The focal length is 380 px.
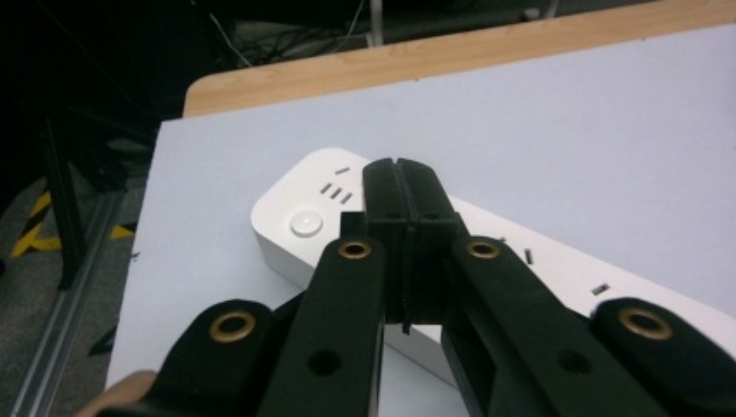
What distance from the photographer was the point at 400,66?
35.3 centimetres

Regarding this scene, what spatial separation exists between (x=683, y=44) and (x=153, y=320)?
433mm

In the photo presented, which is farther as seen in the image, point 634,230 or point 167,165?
point 167,165

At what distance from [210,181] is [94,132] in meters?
1.114

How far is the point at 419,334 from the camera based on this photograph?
14.0cm

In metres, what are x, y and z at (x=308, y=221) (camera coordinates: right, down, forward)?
(-0.026, 0.006, 0.171)

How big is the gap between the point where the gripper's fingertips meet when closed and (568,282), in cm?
7.9

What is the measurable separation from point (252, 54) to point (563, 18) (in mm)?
1717

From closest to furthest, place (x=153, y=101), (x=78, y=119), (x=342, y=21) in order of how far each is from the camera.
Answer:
(x=78, y=119) < (x=153, y=101) < (x=342, y=21)

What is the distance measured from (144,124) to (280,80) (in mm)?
1007

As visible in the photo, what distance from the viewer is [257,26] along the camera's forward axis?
199.3cm

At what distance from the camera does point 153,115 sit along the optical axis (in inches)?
46.53

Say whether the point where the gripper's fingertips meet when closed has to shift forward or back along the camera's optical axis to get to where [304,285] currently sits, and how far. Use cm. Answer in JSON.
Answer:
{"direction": "forward", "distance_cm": 6.7}

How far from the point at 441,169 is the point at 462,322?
0.166 metres

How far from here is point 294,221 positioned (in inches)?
6.75

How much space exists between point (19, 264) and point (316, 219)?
4.124 ft

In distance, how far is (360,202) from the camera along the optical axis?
17.8 cm

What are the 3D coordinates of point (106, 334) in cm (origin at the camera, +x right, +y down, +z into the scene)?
(-61.8, 30.2, 88.9)

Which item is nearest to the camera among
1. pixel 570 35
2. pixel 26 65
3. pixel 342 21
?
pixel 570 35

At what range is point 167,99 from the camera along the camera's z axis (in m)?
1.312

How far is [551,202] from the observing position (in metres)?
0.210

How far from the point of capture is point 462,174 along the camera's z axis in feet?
0.749

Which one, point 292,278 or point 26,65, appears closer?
point 292,278

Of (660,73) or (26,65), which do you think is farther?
(26,65)

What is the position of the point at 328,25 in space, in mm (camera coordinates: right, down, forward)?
(-184, -903, 1854)

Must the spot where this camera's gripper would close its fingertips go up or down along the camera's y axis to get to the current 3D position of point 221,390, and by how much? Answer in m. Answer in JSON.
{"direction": "down", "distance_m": 0.018}

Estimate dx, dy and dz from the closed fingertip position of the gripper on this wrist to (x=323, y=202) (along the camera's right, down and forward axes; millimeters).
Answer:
(-31, -9, 68)
